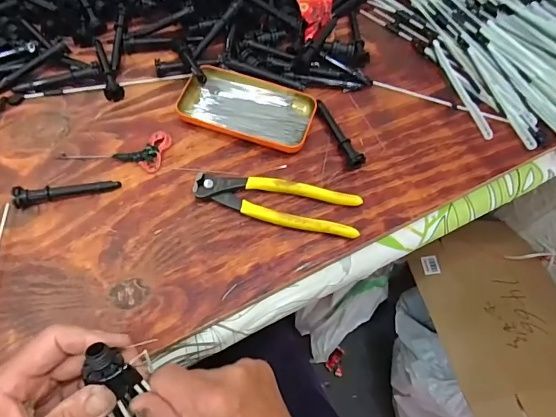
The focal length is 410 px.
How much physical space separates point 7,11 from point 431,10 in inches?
20.81

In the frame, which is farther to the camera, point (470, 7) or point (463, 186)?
point (470, 7)

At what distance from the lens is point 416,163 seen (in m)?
0.453

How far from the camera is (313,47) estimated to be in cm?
48.8

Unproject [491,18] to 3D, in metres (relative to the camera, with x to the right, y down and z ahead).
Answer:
(0.280, -0.249, 0.537)

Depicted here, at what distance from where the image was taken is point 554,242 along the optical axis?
93.9cm

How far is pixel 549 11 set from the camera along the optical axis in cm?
56.0

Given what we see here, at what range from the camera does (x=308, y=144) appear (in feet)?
1.500

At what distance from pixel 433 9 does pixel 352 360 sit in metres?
0.839

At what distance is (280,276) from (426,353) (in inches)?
24.72

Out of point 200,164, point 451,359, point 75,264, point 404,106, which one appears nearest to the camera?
point 75,264

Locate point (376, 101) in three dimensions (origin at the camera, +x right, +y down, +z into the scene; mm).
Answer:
(119, -129, 493)

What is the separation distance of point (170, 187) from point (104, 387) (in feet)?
0.695

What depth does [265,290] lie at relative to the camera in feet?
1.246

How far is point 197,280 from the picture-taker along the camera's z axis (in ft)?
1.232

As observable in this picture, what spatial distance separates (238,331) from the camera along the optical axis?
378 millimetres

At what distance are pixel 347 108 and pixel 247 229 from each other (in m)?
0.197

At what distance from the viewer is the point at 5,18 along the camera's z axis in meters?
0.482

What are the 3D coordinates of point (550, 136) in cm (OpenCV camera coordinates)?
(32.0, -8.5, 48.1)

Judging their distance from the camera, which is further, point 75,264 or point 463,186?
point 463,186

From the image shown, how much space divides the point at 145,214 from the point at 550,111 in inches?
18.71

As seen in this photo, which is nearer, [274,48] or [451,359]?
[274,48]

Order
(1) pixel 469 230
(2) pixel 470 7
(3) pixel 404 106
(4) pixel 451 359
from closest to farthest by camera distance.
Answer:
(3) pixel 404 106 → (2) pixel 470 7 → (4) pixel 451 359 → (1) pixel 469 230
